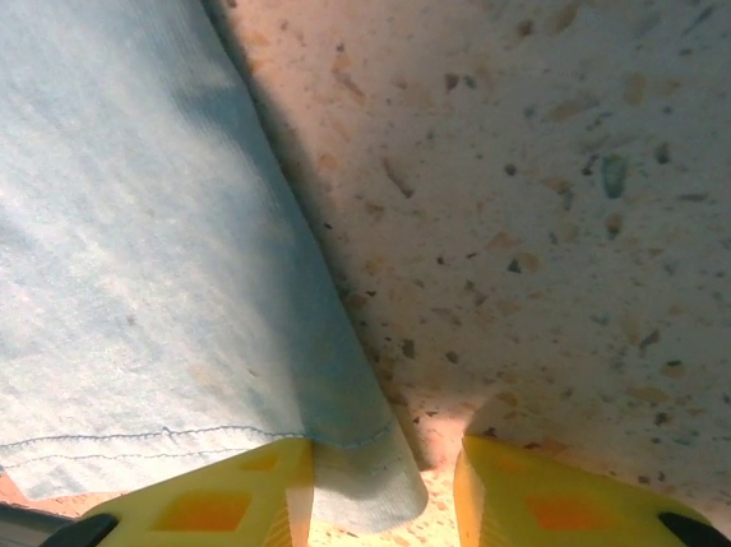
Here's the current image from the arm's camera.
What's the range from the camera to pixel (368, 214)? Roughly 7.3 cm
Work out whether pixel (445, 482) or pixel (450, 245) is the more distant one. Pixel (445, 482)
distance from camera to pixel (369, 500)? Roughly 9.8 cm
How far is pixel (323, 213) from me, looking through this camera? Roughly 7.6 cm
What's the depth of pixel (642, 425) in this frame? Roughly 7.3 cm
